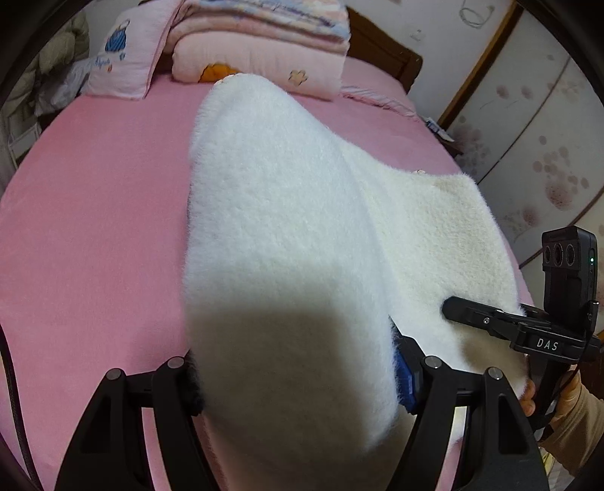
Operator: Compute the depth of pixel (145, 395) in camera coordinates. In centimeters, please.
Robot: roughly 5.7 centimeters
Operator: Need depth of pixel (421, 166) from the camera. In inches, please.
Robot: roughly 28.5 inches
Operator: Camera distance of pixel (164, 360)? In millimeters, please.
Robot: roughly 212 millimeters
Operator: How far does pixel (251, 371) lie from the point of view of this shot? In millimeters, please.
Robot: roughly 64 millimeters
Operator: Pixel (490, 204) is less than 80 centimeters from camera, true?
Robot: no
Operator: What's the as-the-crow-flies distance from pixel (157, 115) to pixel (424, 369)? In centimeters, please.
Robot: roughly 69.8 centimeters
